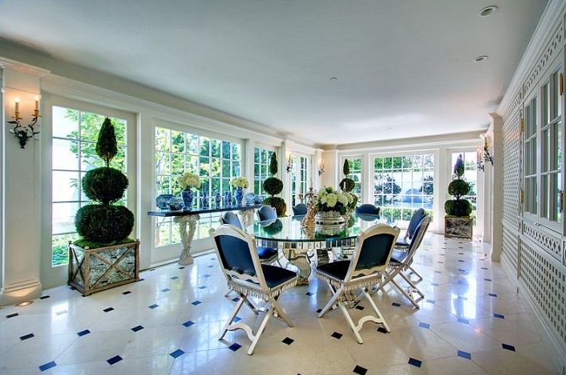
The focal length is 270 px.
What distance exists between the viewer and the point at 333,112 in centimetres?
501

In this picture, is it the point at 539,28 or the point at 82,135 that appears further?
the point at 82,135

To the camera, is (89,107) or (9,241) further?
(89,107)

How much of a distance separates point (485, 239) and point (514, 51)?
4428mm

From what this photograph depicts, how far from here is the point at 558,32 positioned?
6.50ft

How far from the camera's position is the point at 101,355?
79.1 inches

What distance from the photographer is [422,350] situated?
2.07 metres

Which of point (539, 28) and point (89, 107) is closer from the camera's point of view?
point (539, 28)

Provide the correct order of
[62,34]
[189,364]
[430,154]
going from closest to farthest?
[189,364], [62,34], [430,154]

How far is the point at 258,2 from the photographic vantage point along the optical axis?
2.02 meters

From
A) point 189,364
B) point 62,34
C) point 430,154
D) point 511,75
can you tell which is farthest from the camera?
point 430,154

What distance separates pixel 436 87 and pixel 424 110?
1188 millimetres

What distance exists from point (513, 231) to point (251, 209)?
4181 mm

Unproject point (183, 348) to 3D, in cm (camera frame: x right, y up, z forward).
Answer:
(-77, -123, 210)

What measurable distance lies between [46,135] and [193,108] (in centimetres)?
206

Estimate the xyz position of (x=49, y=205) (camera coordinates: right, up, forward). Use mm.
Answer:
(-2725, -205, 3184)

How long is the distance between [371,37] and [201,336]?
2983 millimetres

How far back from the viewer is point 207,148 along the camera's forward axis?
5.08 m

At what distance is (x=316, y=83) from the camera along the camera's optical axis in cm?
362

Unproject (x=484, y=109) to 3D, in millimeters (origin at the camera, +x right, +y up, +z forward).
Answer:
(3514, 1356, 4733)

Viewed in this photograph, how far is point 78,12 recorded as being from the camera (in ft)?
7.16

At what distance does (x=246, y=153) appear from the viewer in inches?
233

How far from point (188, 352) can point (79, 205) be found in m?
2.55
